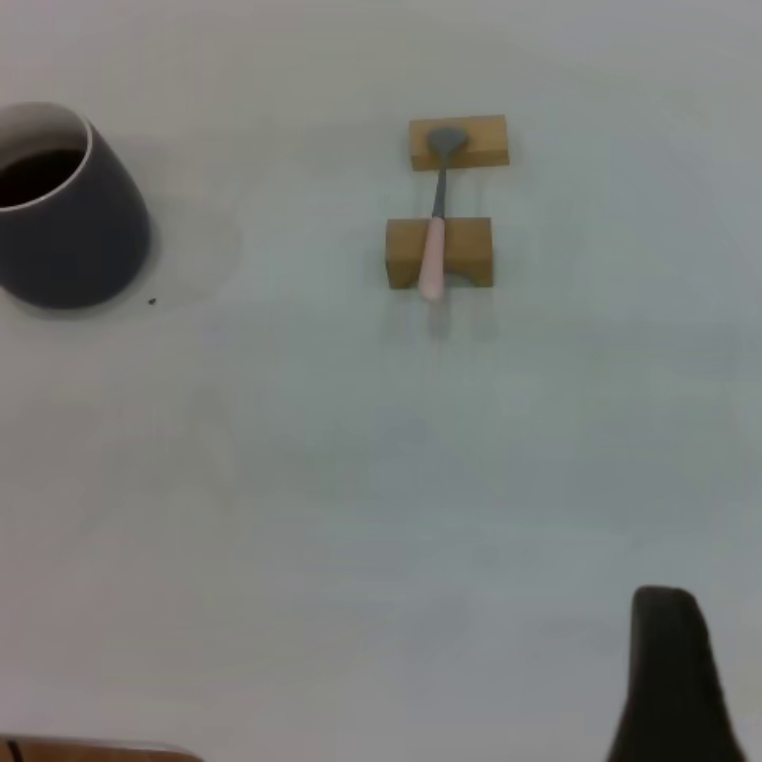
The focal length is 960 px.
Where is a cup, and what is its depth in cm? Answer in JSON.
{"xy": [65, 223], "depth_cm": 47.0}
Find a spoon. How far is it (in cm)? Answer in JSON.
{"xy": [434, 240], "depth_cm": 50.0}
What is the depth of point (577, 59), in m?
0.601
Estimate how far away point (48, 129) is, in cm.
50.5
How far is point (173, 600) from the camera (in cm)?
43.9
